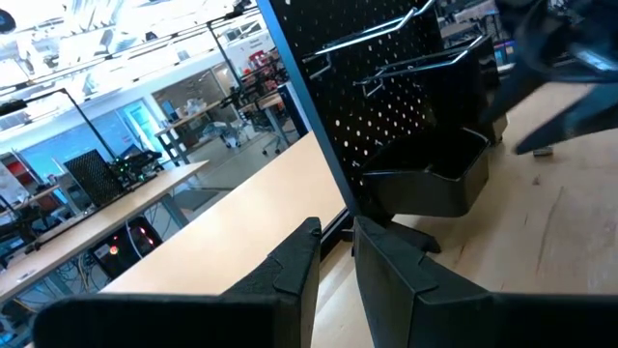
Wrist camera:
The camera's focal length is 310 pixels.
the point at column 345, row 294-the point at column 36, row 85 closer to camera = the point at column 345, row 294
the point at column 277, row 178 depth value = 0.82 m
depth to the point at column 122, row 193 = 2.62 m
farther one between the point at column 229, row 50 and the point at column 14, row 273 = the point at column 229, row 50
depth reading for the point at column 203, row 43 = 4.93 m
